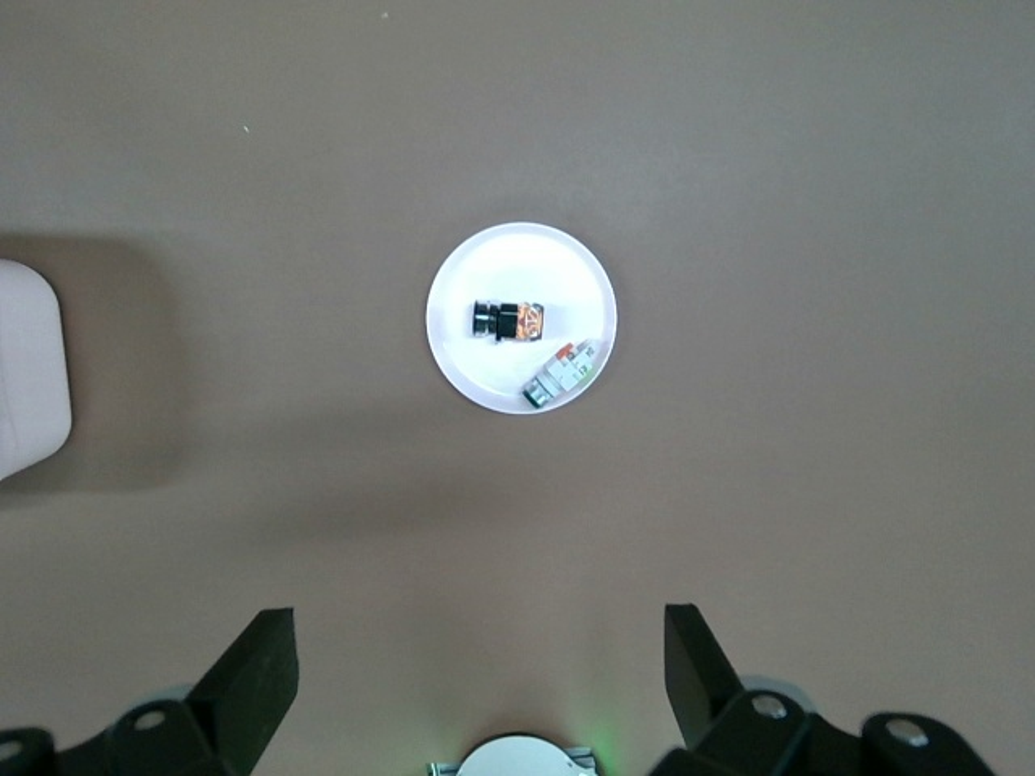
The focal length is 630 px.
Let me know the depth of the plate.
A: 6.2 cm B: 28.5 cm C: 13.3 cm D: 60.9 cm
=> D: 60.9 cm
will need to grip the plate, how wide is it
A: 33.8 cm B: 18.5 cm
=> B: 18.5 cm
